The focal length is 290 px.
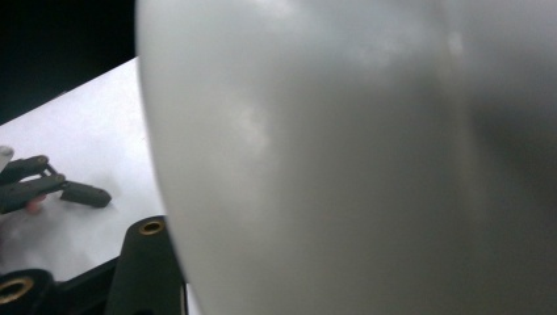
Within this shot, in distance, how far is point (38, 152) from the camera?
331 millimetres

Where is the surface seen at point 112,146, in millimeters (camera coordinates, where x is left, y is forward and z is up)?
(194, 334, 14)

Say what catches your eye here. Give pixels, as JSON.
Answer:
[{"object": "white bottle", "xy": [368, 158]}]

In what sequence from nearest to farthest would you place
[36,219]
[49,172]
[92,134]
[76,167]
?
1. [49,172]
2. [36,219]
3. [76,167]
4. [92,134]

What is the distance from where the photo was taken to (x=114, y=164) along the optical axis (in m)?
0.320

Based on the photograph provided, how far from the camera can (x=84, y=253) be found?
0.866 feet

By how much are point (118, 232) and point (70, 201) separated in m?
0.055

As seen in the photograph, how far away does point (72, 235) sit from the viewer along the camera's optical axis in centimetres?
27.4

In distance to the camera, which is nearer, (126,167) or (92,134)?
(126,167)

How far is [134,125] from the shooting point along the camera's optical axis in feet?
1.153

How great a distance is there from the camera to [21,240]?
0.895ft

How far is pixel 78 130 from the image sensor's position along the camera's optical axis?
350 mm

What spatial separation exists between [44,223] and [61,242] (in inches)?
1.24

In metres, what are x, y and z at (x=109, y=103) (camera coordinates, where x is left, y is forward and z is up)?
(0.223, 0.377, 0.073)

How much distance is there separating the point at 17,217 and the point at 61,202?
1.60 inches

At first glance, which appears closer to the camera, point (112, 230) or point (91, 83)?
point (112, 230)

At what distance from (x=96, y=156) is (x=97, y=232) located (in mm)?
97

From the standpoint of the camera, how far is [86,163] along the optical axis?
0.321 meters
